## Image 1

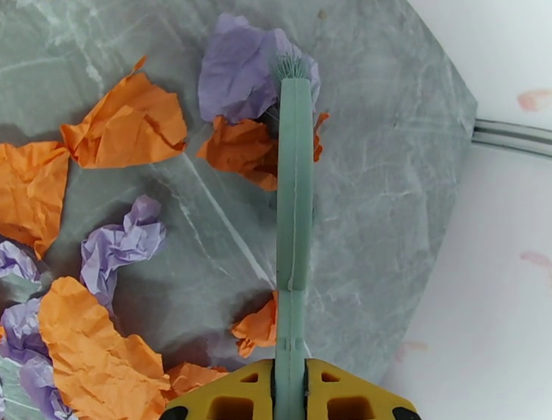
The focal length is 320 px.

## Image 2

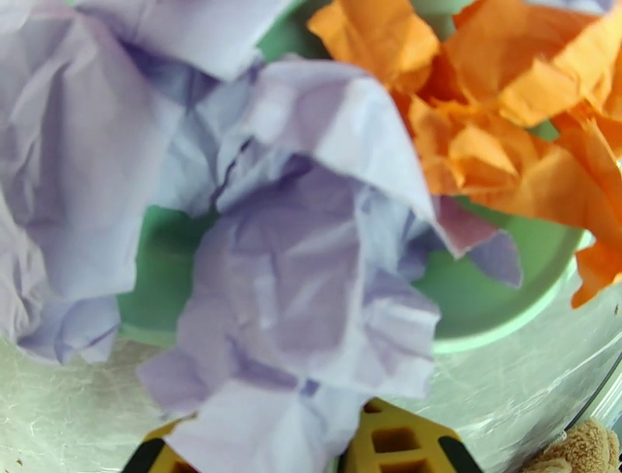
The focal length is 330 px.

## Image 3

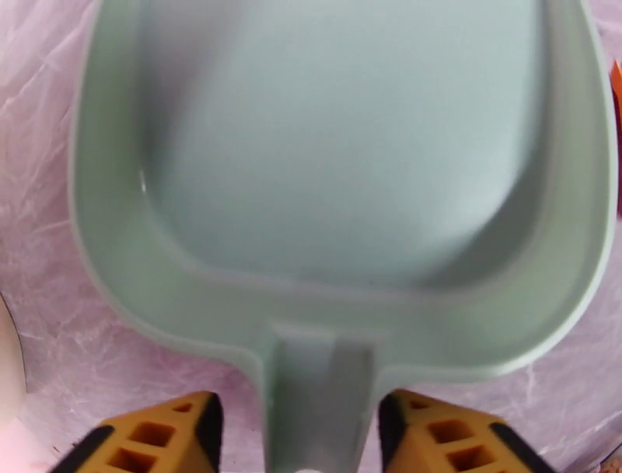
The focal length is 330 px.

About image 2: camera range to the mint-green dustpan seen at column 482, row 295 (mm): 67
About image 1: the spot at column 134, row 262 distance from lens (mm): 159
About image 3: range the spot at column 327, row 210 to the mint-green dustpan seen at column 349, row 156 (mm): 16
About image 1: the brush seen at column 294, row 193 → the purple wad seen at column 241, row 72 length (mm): 97
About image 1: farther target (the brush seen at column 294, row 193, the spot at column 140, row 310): spot at column 140, row 310
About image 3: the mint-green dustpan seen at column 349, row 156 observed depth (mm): 82
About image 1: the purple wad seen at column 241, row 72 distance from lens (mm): 152
